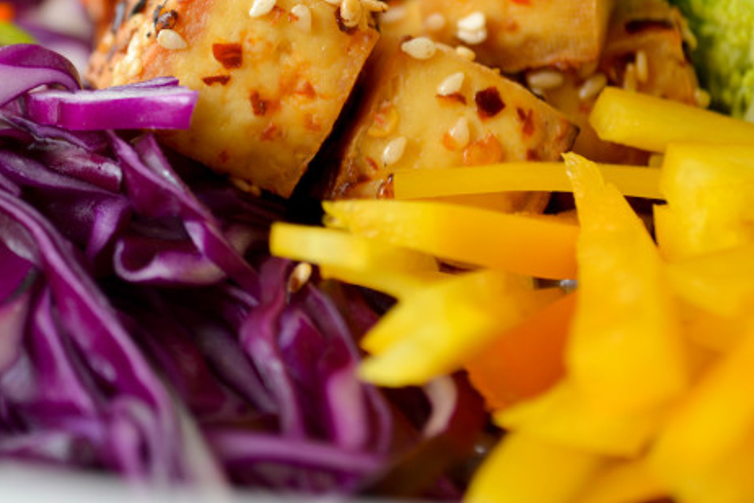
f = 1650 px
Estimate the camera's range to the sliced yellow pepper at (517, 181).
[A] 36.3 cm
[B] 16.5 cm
[B] 16.5 cm
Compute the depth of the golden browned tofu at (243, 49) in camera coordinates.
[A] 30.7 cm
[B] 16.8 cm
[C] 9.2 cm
[B] 16.8 cm
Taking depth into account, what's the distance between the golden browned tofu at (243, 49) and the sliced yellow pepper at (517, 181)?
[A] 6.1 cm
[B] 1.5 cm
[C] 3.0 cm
[C] 3.0 cm
